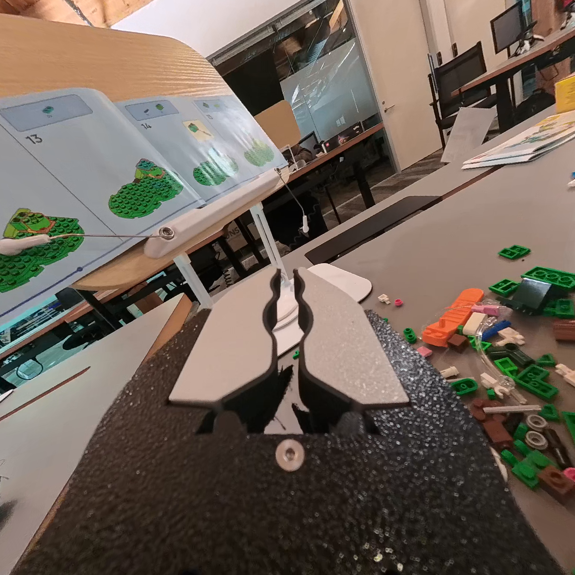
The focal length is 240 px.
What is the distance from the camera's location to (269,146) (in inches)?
14.41

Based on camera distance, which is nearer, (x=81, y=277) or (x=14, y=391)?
(x=81, y=277)

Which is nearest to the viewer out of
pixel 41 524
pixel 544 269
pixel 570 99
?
pixel 41 524

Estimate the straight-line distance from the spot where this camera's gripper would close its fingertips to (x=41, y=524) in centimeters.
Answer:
23.5

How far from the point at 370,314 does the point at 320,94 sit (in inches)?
166.56

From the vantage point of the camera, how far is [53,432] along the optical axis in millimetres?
269

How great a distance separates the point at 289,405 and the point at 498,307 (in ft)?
0.594

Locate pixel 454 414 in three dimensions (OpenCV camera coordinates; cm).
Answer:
(4.2, 3.2, 6.1)

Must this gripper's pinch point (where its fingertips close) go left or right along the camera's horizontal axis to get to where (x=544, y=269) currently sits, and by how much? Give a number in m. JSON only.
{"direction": "right", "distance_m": 0.206}

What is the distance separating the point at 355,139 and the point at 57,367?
1758 mm

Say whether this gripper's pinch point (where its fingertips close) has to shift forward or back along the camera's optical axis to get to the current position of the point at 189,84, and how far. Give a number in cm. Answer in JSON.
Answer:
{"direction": "forward", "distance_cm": 16.1}

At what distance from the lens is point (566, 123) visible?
41.6 cm

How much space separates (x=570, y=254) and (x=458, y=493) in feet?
0.855

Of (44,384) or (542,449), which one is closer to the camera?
(542,449)

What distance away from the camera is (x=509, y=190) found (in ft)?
1.086

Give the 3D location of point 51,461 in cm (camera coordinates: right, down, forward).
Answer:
(-21.7, 15.9, 22.1)

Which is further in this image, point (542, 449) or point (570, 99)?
point (570, 99)

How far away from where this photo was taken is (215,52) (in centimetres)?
292.2

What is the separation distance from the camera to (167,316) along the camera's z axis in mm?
444

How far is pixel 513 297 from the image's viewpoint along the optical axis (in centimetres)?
17.7

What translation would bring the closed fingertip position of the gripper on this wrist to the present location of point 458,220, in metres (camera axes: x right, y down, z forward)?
(0.233, -0.082, 0.187)

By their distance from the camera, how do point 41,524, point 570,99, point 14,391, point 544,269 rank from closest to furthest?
point 41,524, point 544,269, point 570,99, point 14,391

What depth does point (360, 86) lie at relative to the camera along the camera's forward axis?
338.3cm

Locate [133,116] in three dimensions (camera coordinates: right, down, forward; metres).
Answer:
(-0.150, -0.166, 0.235)

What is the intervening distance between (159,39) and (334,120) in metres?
3.906

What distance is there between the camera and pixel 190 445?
0.167 feet

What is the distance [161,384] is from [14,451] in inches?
15.26
